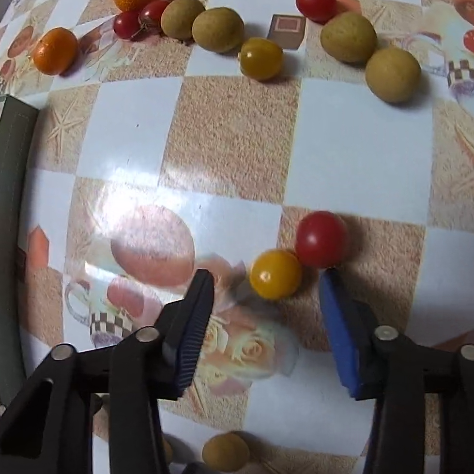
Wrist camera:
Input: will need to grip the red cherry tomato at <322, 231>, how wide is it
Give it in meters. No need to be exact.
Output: Best guess: 0.02m.
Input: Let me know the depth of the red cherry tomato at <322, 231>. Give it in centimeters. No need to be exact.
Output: Close to 11cm.
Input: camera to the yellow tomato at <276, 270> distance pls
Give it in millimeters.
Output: The yellow tomato at <276, 270> sits about 114mm away.
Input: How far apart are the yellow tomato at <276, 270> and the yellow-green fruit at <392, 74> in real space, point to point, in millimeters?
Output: Looks like 94mm.
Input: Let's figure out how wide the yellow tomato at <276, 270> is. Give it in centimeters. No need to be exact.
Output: Around 2cm, I'd say.
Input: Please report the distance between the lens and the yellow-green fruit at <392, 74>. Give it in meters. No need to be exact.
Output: 0.11m, roughly.
